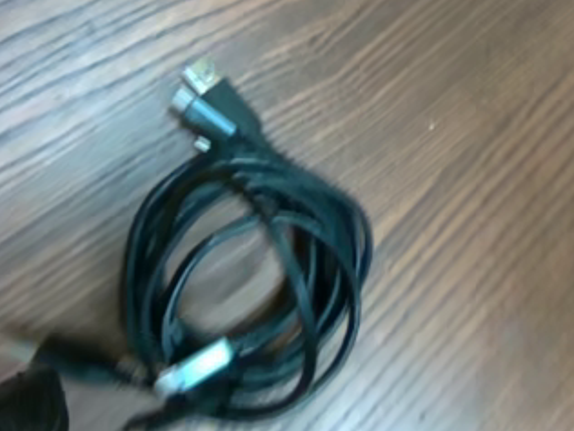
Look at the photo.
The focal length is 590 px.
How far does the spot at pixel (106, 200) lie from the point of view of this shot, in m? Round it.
0.25 m

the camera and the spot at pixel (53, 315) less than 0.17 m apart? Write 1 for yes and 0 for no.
0

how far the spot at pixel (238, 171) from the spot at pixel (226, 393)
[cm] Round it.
10 cm

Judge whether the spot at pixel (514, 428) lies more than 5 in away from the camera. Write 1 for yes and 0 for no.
1

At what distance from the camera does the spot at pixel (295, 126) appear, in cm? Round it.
27 cm

